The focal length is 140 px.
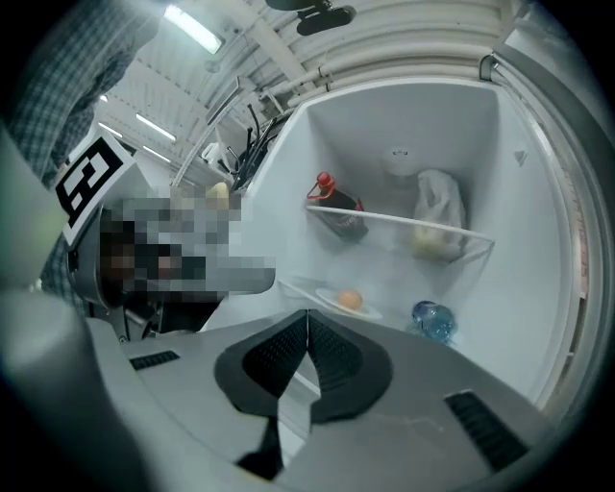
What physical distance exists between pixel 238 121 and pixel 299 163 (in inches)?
41.90

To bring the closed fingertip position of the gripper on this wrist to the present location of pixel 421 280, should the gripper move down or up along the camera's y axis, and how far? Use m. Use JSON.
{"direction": "down", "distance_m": 0.075}

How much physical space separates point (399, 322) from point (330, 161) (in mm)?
556

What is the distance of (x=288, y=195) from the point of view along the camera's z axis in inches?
12.89

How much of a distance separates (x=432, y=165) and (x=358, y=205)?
23.0 centimetres

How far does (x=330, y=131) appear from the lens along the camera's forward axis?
338 millimetres

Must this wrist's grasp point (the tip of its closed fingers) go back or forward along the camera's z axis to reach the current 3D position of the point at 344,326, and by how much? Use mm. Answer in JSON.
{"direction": "back", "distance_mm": 27}

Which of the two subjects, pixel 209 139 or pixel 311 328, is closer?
pixel 311 328

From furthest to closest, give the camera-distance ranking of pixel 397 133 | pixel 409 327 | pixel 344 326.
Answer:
pixel 409 327, pixel 397 133, pixel 344 326

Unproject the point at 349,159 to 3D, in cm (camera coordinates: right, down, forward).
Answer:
(13.2, -25.4, 41.0)

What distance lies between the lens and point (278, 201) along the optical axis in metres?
0.309

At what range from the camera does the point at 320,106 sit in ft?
0.907

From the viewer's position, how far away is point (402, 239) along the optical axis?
17.97 inches

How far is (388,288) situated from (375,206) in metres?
0.308

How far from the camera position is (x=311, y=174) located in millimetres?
369

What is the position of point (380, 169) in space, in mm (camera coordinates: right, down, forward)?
(224, -218, 394)

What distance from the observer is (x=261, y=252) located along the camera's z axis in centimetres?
30.4

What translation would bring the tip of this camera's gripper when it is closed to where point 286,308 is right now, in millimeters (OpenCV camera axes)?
(-52, 150, 300)

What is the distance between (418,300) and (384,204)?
0.356 metres

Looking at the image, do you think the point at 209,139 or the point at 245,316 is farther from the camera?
the point at 209,139

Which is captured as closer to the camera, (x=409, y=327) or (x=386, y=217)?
(x=386, y=217)

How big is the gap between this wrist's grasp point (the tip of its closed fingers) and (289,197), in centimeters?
27.4

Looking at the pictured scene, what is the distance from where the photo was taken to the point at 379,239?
50.9 centimetres

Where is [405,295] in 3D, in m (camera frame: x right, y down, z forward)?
(0.321, 0.180, 0.407)

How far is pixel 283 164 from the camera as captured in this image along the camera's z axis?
29.7 cm

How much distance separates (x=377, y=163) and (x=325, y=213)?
221 mm

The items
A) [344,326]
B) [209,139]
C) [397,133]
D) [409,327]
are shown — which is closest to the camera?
[344,326]
